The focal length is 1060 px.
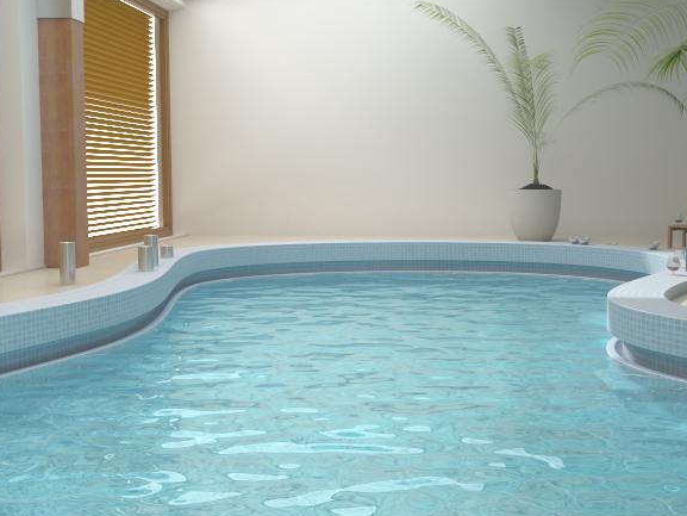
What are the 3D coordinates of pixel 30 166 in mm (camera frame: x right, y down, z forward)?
(-2693, -790, 9305)

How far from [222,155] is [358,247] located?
3423 mm

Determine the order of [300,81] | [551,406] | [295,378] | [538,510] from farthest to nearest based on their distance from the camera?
[300,81]
[295,378]
[551,406]
[538,510]

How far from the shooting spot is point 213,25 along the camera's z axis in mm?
14268

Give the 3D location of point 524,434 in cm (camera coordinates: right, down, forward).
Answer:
(77, 75, 442)

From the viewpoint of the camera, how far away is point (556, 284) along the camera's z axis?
10.4 m

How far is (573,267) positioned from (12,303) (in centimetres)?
657

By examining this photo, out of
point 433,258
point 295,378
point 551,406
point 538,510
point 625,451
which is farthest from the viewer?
point 433,258

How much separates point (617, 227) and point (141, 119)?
6408 millimetres

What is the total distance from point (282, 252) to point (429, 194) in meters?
3.27

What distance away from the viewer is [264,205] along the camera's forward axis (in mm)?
14389

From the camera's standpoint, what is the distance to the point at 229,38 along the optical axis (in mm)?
14264

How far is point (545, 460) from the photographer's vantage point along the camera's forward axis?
4.01 m

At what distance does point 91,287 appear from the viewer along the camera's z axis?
718 centimetres

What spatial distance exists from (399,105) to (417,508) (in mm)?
11000

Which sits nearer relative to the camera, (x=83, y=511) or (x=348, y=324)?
(x=83, y=511)

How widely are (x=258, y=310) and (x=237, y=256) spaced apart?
266cm

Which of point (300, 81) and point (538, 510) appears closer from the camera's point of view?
point (538, 510)

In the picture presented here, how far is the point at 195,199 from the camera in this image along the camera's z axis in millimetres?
14490

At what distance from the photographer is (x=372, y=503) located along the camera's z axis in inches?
139

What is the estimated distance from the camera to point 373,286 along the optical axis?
33.8 ft

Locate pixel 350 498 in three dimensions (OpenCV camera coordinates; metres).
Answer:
(0.03, 0.82, 3.58)

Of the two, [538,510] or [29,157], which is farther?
[29,157]
